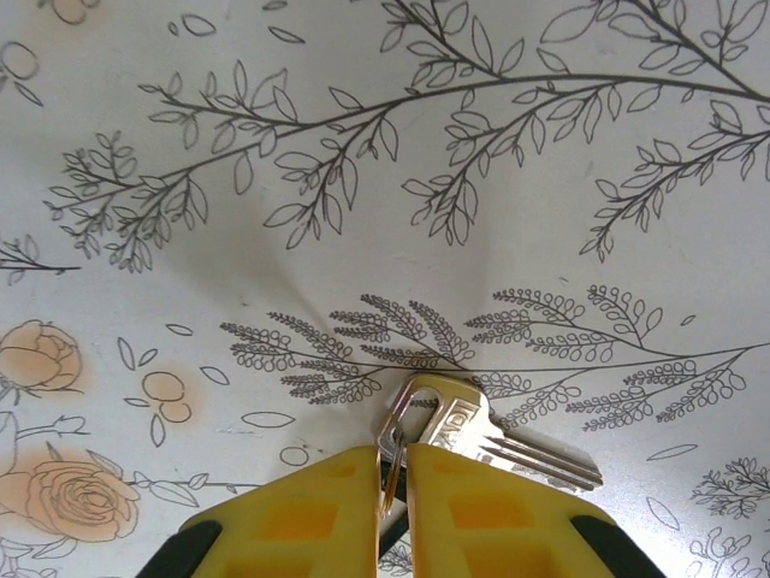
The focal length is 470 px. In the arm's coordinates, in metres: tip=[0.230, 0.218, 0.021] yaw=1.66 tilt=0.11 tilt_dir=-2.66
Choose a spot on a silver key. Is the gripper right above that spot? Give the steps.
Silver key: pixel (505, 448)
Going straight down, the gripper lands at: (395, 434)
Error right in the image: about 0.024 m
Error up in the image: about -0.003 m
Image right, in the arm's axes = (cos(yaw), sin(yaw)) = (cos(1.66), sin(1.66)) = (-0.089, 0.996)
Image up, in the arm's axes = (-sin(yaw), cos(yaw)) = (-0.996, -0.089)
Move = error right * image right + error up * image up = 0.024 * (-0.089, 0.996) + (-0.003) * (-0.996, -0.089) = (0.001, 0.024) m
Target = tip + move = (0.230, 0.218) + (0.001, 0.024) = (0.231, 0.242) m
Length of the move = sqrt(0.001^2 + 0.024^2) = 0.024 m
Lined up (within 0.02 m)? 0.024 >= 0.02, so no
